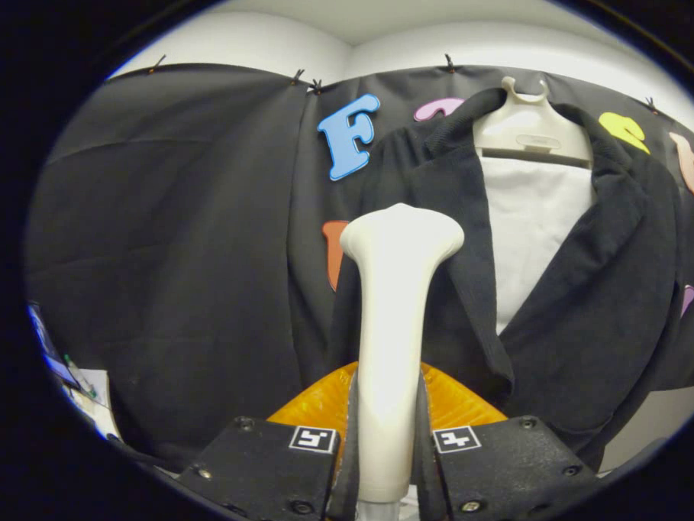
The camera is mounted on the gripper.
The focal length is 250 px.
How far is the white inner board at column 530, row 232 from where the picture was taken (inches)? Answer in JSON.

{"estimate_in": 6.9}

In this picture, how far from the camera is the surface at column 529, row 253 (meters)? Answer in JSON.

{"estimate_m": 0.175}

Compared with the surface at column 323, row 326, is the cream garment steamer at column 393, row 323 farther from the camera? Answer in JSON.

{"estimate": false}

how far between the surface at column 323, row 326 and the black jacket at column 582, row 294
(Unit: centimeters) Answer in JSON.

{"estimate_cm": 75.8}

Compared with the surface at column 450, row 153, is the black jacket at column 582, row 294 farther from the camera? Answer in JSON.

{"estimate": false}

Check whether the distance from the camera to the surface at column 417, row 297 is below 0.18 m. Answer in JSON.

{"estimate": true}

